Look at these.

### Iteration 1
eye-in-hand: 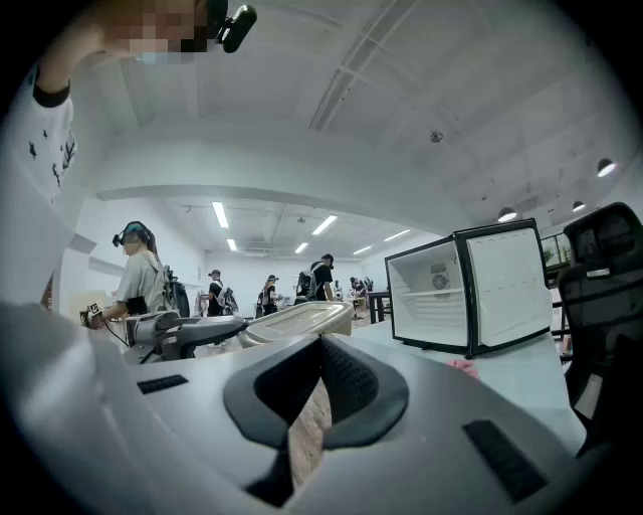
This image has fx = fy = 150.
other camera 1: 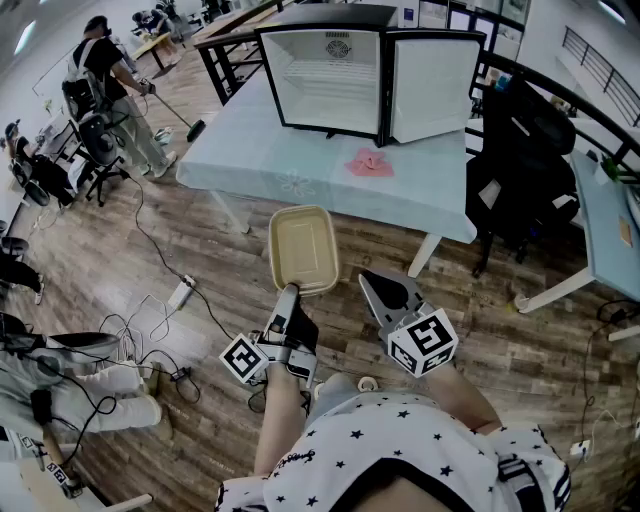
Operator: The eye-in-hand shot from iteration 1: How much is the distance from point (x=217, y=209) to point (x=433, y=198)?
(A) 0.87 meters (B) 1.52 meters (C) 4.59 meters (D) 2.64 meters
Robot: (C) 4.59 meters
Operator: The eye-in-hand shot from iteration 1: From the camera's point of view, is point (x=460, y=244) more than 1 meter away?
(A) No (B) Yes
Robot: (A) No

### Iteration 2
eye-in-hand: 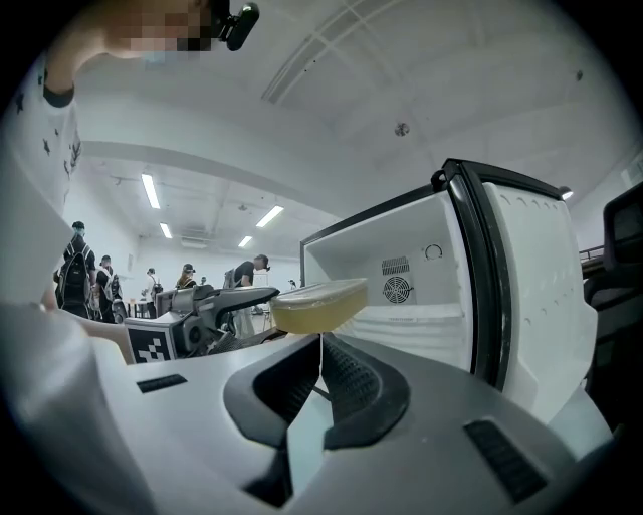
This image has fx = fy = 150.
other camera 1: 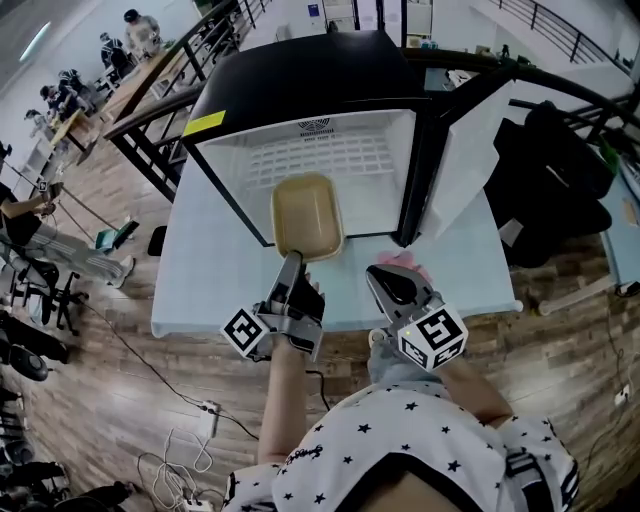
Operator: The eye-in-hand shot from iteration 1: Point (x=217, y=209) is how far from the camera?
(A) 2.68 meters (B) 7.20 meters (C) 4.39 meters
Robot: (A) 2.68 meters
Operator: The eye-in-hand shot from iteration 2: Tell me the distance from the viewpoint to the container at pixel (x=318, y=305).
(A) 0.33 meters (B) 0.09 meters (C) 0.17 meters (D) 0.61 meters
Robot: (C) 0.17 meters
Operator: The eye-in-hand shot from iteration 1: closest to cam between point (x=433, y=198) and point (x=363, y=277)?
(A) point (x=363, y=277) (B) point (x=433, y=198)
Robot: (B) point (x=433, y=198)
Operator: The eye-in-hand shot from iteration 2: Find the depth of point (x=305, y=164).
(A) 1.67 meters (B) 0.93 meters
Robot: (A) 1.67 meters
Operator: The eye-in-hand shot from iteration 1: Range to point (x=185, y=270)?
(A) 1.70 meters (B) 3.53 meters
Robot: (B) 3.53 meters
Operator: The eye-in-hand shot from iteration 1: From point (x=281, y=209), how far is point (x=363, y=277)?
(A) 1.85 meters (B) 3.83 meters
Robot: (B) 3.83 meters
